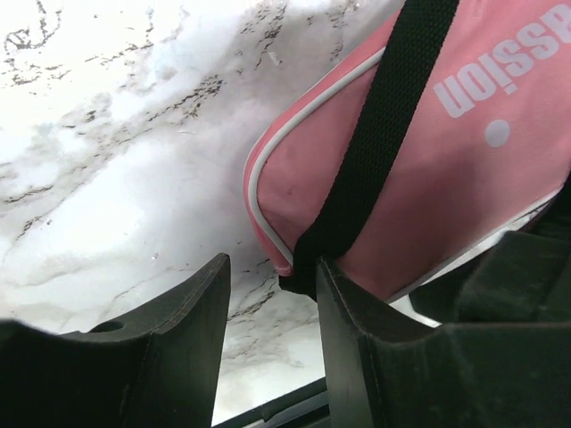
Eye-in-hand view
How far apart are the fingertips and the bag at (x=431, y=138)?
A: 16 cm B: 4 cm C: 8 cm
C
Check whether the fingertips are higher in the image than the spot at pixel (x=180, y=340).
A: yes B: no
A
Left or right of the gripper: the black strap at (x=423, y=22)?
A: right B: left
A
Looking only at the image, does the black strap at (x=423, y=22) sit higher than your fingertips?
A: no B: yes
B
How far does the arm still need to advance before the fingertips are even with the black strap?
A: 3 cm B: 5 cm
B
